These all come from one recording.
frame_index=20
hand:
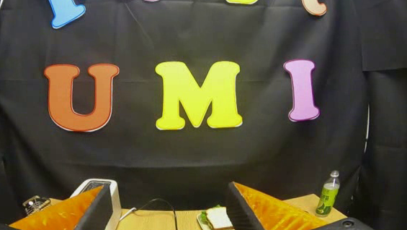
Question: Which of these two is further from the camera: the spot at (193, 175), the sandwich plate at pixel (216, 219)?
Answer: the spot at (193, 175)

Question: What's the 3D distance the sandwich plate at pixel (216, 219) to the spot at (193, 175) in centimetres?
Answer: 23.8 centimetres

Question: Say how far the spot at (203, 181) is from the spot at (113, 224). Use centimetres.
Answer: 39.7 centimetres

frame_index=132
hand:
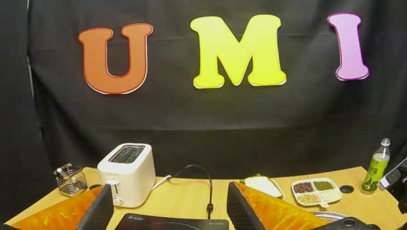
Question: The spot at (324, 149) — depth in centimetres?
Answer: 82.3 centimetres

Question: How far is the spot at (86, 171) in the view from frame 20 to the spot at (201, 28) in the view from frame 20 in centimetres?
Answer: 78.4 centimetres

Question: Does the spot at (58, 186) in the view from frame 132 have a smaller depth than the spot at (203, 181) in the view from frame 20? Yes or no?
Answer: yes

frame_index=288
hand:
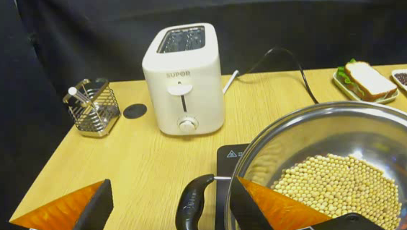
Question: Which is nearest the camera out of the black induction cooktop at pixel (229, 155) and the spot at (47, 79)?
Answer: the black induction cooktop at pixel (229, 155)

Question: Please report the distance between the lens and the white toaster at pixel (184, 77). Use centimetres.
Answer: 30.4 centimetres

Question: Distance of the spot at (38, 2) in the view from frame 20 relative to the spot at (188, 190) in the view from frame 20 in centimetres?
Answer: 109.5 centimetres

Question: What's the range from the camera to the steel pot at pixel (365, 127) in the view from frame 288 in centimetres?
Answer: 24.3 centimetres

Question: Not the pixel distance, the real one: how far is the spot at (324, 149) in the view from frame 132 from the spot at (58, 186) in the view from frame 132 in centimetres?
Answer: 94.7 centimetres

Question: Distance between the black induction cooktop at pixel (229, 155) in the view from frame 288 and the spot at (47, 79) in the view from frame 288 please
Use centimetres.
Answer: 59.2 centimetres

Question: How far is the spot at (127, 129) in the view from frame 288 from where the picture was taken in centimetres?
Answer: 41.3 centimetres

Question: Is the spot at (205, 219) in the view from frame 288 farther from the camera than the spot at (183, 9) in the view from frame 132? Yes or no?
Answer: no

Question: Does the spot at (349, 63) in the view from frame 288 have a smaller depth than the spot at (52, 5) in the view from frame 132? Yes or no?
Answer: yes

